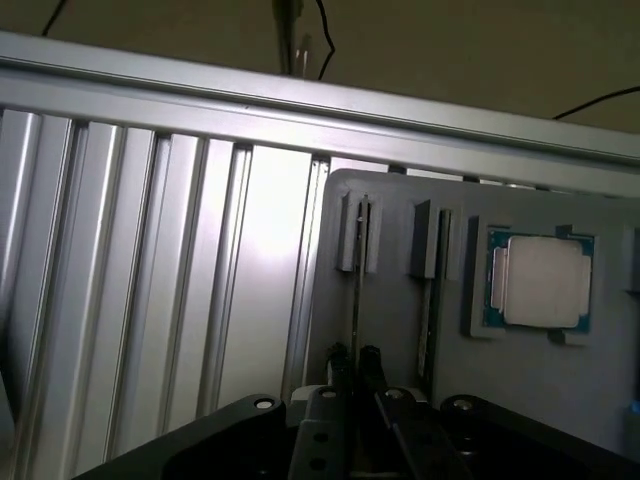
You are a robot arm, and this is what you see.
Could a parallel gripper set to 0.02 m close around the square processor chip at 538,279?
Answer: no
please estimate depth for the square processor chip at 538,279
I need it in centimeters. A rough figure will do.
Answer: Around 18 cm.
